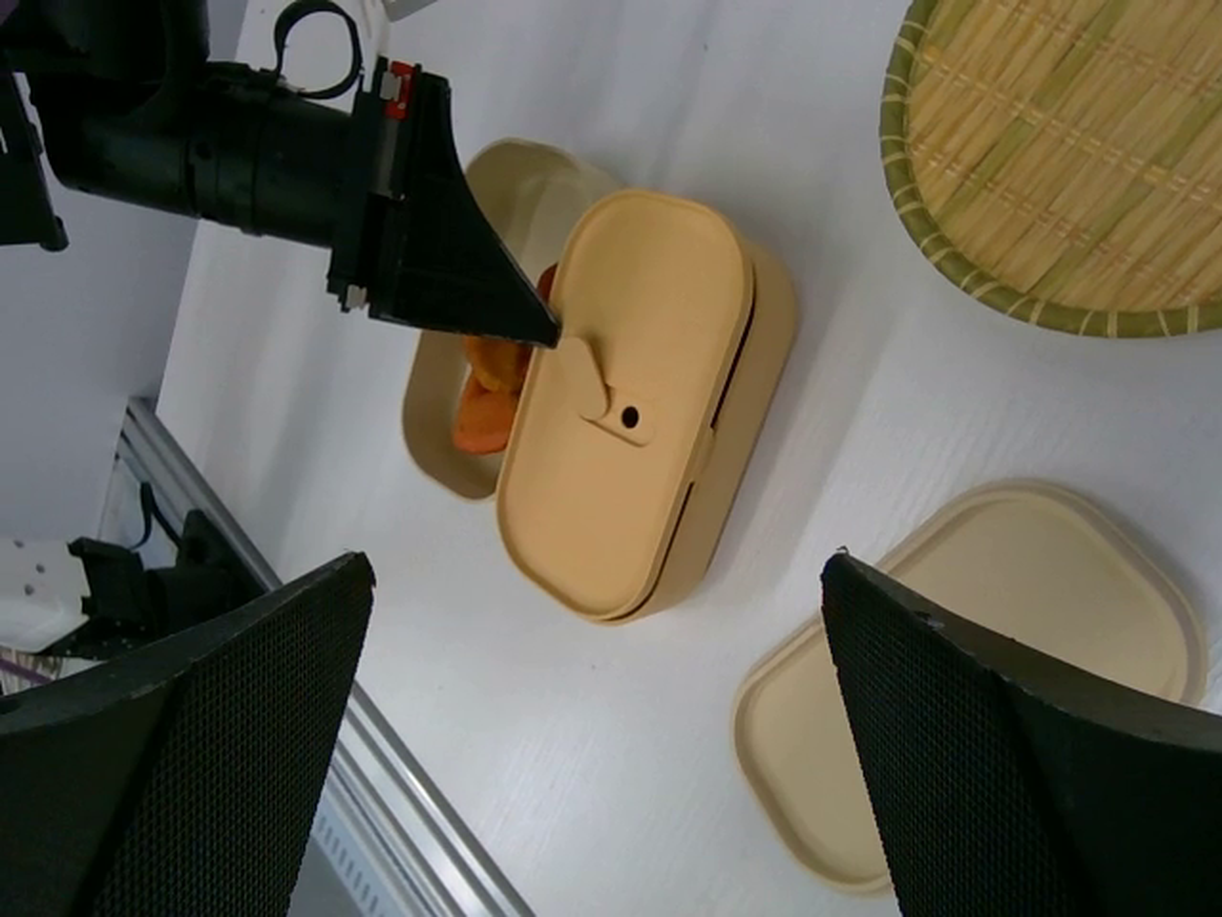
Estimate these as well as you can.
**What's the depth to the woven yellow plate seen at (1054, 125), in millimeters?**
Looks like 262 millimeters.

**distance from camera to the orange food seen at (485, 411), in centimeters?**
It's about 42.1 centimeters away.

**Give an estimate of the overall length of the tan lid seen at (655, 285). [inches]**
Estimated 7.4 inches.

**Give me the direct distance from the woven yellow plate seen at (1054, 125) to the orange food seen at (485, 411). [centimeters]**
They're about 29.2 centimeters apart.

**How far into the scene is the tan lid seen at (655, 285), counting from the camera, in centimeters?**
31.9 centimeters.

